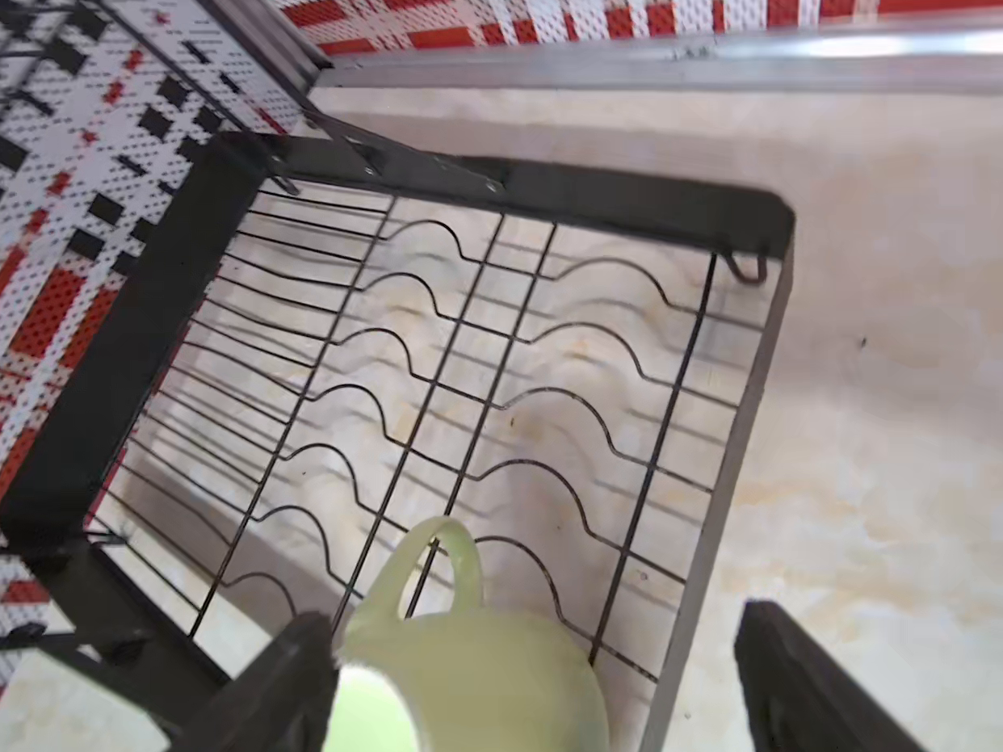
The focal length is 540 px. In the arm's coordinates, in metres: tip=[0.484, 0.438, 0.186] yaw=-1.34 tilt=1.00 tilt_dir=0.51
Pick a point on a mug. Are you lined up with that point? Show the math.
Mug: at (507, 708)
Spot straight below the gripper: (684, 653)
Gap right in the picture ≈ -0.040 m
Gap up in the picture ≈ -0.014 m
Picture right, in the arm's axes = (cos(yaw), sin(yaw)) = (cos(-1.34), sin(-1.34)) = (0.229, -0.973)
Picture up, in the arm's axes = (-sin(yaw), cos(yaw)) = (0.973, 0.229)
Move = gap right × picture right + gap up × picture up = -0.040 × (0.229, -0.973) + (-0.014) × (0.973, 0.229) = (-0.023, 0.036) m
Goal = tip + move = (0.484, 0.438) + (-0.023, 0.036) = (0.461, 0.474) m
Length of the move = √((-0.023)² + 0.036²) = 0.043 m
Lined up (within 0.02 m)? 0.043 ≥ 0.02, so no
